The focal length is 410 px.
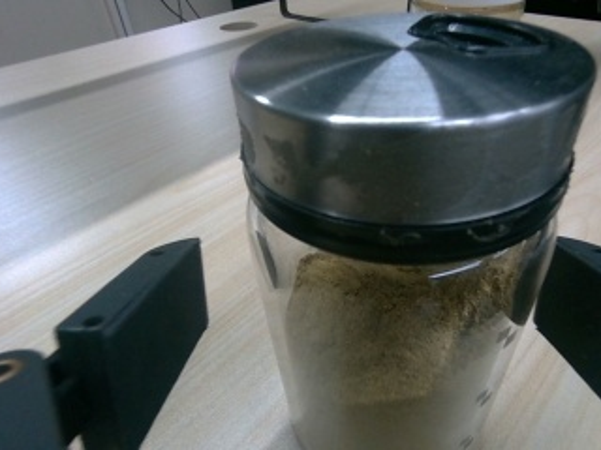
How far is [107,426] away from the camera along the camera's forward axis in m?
0.065

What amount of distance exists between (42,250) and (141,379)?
224mm

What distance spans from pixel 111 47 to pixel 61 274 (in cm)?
44.8

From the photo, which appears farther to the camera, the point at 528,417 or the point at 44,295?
the point at 44,295

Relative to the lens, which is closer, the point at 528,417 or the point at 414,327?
the point at 414,327

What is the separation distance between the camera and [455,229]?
74 millimetres

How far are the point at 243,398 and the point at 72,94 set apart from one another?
1.349 ft

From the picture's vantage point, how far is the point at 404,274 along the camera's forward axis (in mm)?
68

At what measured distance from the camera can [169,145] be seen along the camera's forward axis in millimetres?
345

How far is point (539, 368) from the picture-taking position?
16.1 cm

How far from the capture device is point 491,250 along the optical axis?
0.074 metres

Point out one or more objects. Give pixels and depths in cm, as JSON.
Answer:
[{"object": "jar", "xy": [410, 244], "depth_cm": 7.0}]

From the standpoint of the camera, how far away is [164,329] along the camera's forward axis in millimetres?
78

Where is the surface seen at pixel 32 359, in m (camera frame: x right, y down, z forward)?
(-0.037, 0.019, 0.060)

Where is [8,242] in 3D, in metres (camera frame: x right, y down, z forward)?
(-0.176, 0.011, 0.264)

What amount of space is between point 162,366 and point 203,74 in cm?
44.9

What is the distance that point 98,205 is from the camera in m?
0.287

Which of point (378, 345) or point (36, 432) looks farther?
point (378, 345)
